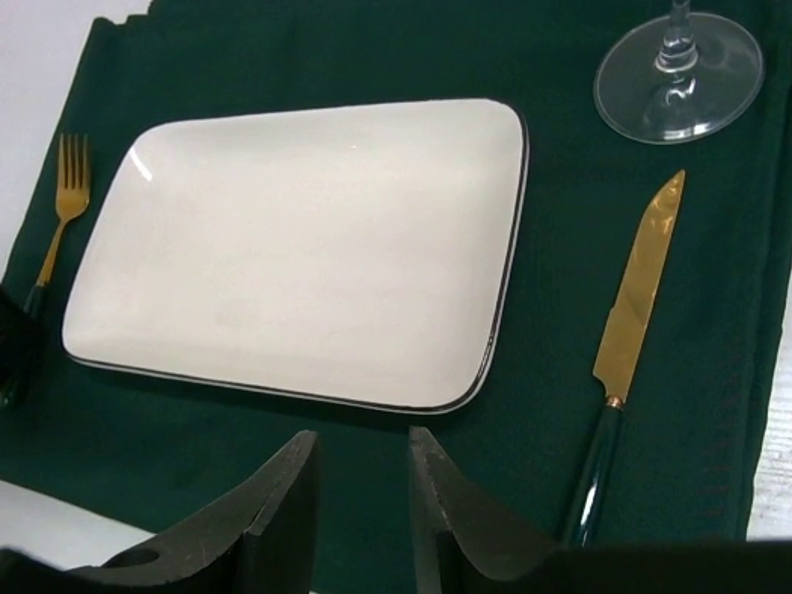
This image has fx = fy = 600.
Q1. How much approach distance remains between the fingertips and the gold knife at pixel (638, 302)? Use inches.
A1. 4.0 inches

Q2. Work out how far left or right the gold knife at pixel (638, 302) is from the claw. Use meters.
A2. Right by 0.114 meters

